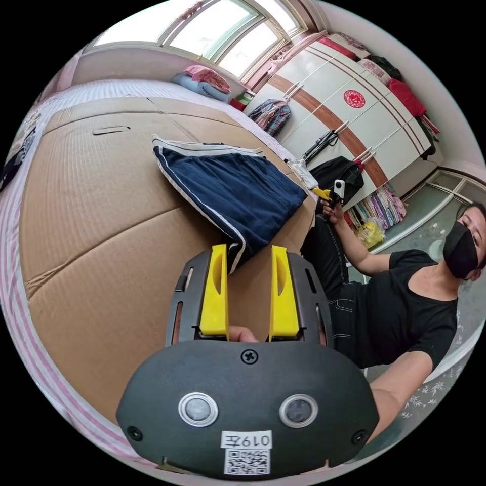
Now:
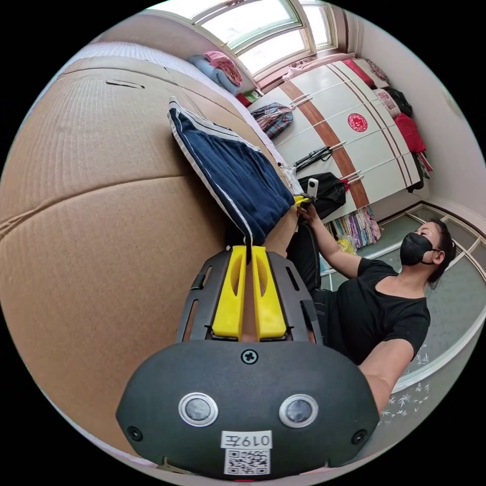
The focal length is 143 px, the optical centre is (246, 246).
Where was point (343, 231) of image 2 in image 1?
[368, 214]
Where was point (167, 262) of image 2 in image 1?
[171, 286]
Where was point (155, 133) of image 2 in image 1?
[147, 173]
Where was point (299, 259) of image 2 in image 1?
[321, 253]
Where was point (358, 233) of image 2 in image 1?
[383, 213]
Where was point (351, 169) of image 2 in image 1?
[361, 148]
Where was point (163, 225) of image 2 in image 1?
[165, 257]
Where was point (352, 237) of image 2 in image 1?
[377, 218]
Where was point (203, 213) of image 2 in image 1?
[201, 237]
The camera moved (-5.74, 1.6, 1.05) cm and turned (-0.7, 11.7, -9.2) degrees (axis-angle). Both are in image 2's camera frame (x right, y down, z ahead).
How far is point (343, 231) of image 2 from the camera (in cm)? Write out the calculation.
Same point in image 1: (368, 214)
Lens distortion: too large to triangulate
Depth ≈ 213.1 cm
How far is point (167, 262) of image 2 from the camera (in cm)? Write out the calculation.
Same point in image 1: (171, 286)
Lens distortion: too large to triangulate
Depth ≈ 14.2 cm
